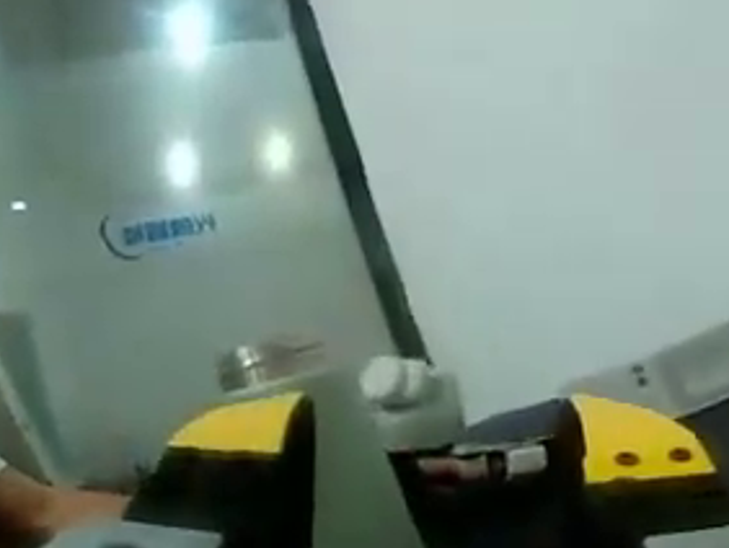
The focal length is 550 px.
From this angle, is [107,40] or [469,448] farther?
[107,40]

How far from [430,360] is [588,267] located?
0.54 meters

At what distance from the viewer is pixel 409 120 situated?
966 mm

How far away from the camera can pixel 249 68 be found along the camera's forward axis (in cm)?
122.4

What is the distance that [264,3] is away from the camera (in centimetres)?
128.9

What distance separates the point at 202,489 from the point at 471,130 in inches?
31.24

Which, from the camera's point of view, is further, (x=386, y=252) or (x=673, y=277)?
(x=386, y=252)

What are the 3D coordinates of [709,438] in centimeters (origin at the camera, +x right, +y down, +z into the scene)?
(23.6, 13.3, 32.4)

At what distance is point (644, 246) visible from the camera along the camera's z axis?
0.56 m

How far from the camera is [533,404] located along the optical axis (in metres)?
0.84

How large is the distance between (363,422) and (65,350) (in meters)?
0.95

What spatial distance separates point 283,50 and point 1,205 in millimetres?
778

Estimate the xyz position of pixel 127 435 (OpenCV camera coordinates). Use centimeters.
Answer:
(-45.7, 33.1, 96.2)

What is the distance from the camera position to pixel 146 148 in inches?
43.27

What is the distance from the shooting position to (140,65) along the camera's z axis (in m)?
1.14

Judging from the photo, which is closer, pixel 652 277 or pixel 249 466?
pixel 249 466

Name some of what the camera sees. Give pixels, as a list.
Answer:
- glass partition (109, 202)

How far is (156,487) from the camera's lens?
0.08 m
